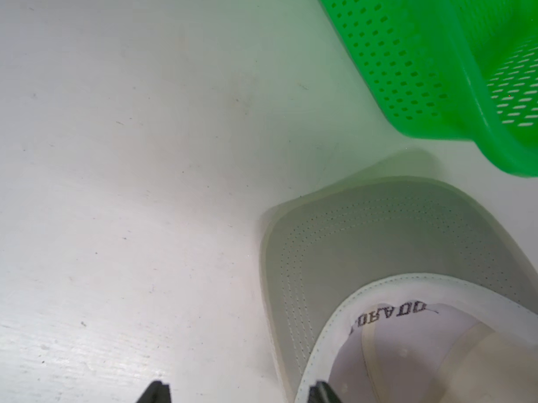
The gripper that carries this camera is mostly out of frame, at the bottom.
Input: You're trying to reach the green basket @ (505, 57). Move left or right?
Output: Right
Input: How much more forward travel do the fingers need to be level with the green basket?
Output: 9.5 inches
